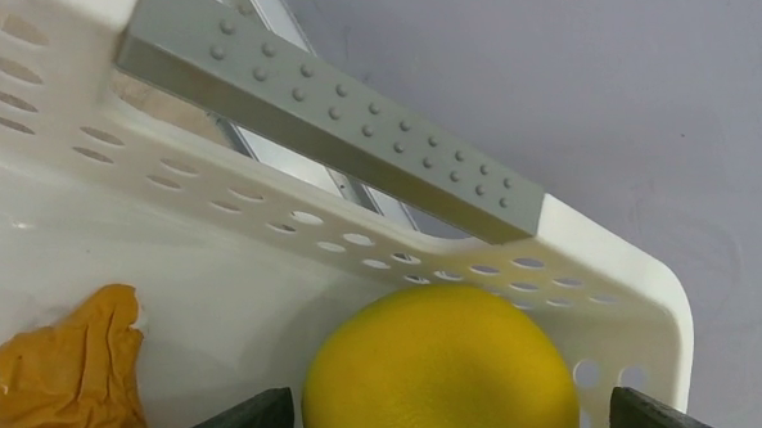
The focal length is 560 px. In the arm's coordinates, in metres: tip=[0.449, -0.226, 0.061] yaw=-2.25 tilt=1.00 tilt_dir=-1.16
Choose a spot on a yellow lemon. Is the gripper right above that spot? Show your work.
Yellow lemon: pixel (441, 399)
Spot straight below the gripper: (450, 382)
Gap right in the picture ~ -0.013 m
Gap up in the picture ~ -0.001 m
Picture right, in the arm's axes = (cos(yaw), sin(yaw)) = (cos(-2.25), sin(-2.25)) = (-0.628, -0.778)
Picture up, in the arm's axes = (-sin(yaw), cos(yaw)) = (0.778, -0.628)
Move = gap right * picture right + gap up * picture up = -0.013 * (-0.628, -0.778) + (-0.001) * (0.778, -0.628) = (0.007, 0.011) m
Target = tip + move = (0.449, -0.226) + (0.007, 0.011) = (0.456, -0.215) m
Length of the move = sqrt(0.007**2 + 0.011**2) = 0.013 m
Lined up (within 0.02 m)? 0.013 < 0.02, so yes
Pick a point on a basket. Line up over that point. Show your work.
Basket: pixel (291, 219)
Spot straight below the gripper: (450, 382)
Gap right in the picture ~ -0.040 m
Gap up in the picture ~ 0.041 m
Picture right, in the arm's axes = (cos(yaw), sin(yaw)) = (cos(-2.25), sin(-2.25)) = (-0.628, -0.778)
Picture up, in the arm's axes = (-sin(yaw), cos(yaw)) = (0.778, -0.628)
Move = gap right * picture right + gap up * picture up = -0.040 * (-0.628, -0.778) + 0.041 * (0.778, -0.628) = (0.057, 0.005) m
Target = tip + move = (0.449, -0.226) + (0.057, 0.005) = (0.506, -0.221) m
Length of the move = sqrt(0.057**2 + 0.005**2) = 0.057 m
Lined up before the move (within 0.02 m)? 0.057 >= 0.02, so no
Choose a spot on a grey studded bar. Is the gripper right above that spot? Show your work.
Grey studded bar: pixel (329, 109)
Spot straight below the gripper: (450, 382)
Gap right in the picture ~ -0.052 m
Gap up in the picture ~ 0.052 m
Picture right, in the arm's axes = (cos(yaw), sin(yaw)) = (cos(-2.25), sin(-2.25)) = (-0.628, -0.778)
Picture up, in the arm's axes = (-sin(yaw), cos(yaw)) = (0.778, -0.628)
Move = gap right * picture right + gap up * picture up = -0.052 * (-0.628, -0.778) + 0.052 * (0.778, -0.628) = (0.073, 0.008) m
Target = tip + move = (0.449, -0.226) + (0.073, 0.008) = (0.522, -0.218) m
Length of the move = sqrt(0.073**2 + 0.008**2) = 0.073 m
Lined up (within 0.02 m)? 0.073 >= 0.02, so no
